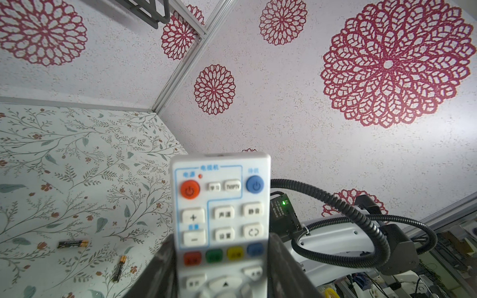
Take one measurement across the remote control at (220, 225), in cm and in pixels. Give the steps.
Physical span ~ 4.5 cm
Edge pixels: (175, 225), (268, 225)
Span in pixels = 268 - 175 = 93 px
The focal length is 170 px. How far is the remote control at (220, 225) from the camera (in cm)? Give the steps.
Depth = focal length * physical span / span in pixels = 170 * 4.5 / 93 = 8.2 cm
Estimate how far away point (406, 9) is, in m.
0.49
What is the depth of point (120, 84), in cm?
63.7
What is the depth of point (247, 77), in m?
0.70
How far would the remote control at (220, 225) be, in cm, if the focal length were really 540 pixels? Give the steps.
Depth = focal length * physical span / span in pixels = 540 * 4.5 / 93 = 26.1 cm
